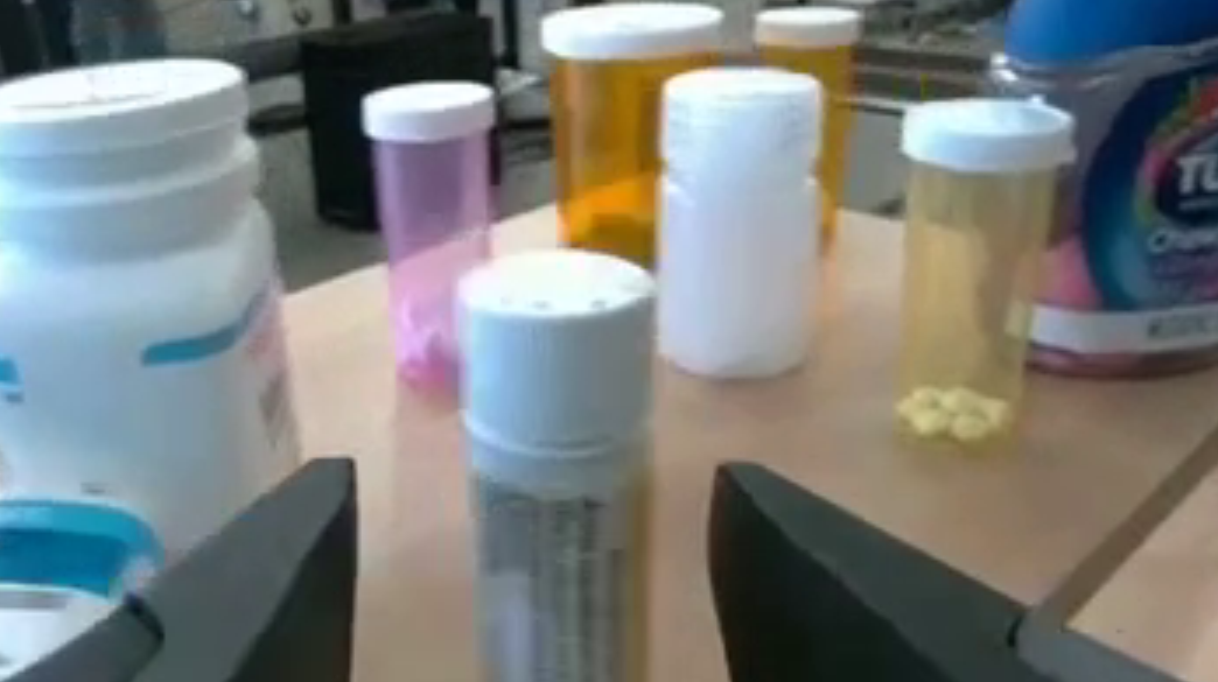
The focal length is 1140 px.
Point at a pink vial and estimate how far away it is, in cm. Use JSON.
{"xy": [428, 225], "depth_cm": 24.0}
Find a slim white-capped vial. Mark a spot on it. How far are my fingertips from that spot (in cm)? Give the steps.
Where the fingertips would meet: pixel (557, 519), depth ≈ 11.0 cm
Slim white-capped vial: pixel (558, 554), depth ≈ 11.1 cm
Ahead = object depth − fingertip depth = 11.1 − 11.0 = 0.1 cm
Right of the fingertips ≈ 0.0 cm
Down from the fingertips ≈ 0.4 cm
Total distance = √(ahead² + right² + down²) = √(0.1² + 0.0² + 0.4²) = 0.4 cm
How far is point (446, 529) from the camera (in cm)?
19.5
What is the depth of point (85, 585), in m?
0.126
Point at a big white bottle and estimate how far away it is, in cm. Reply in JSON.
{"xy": [127, 313], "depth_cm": 14.4}
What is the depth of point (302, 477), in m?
0.100
